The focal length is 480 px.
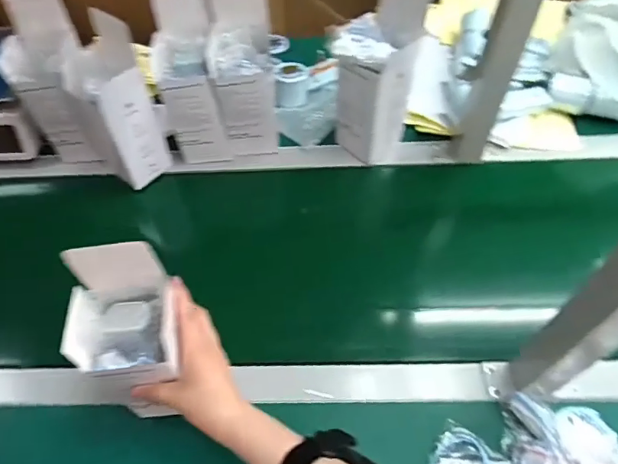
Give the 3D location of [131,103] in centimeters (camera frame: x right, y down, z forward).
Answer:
(-23.5, -17.0, 61.8)

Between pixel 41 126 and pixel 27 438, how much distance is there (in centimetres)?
41.9

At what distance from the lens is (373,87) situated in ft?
2.07

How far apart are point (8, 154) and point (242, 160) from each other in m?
0.37

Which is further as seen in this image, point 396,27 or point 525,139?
point 525,139

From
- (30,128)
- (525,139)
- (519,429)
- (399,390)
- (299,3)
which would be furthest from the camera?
(299,3)

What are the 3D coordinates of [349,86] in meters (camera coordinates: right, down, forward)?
(0.054, -0.199, 0.655)

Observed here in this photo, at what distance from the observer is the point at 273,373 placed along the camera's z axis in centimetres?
104.8

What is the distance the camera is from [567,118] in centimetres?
79.2

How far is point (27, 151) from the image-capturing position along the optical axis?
0.72 metres

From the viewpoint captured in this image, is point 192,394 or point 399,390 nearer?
point 192,394

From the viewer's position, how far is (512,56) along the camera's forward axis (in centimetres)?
58.4

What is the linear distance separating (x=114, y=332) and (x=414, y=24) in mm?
481

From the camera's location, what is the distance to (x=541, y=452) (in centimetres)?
48.5

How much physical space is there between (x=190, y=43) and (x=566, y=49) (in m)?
0.56

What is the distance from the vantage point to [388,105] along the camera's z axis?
65.5 centimetres

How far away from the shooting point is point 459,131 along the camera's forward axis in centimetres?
75.3

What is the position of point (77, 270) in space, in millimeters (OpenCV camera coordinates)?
(-196, 32, 399)

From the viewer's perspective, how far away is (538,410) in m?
0.52

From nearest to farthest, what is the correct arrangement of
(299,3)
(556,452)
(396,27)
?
(556,452)
(396,27)
(299,3)

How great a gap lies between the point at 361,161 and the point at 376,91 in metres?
0.14

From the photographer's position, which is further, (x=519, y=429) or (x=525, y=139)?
(x=525, y=139)

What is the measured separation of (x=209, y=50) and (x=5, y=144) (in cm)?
37.0
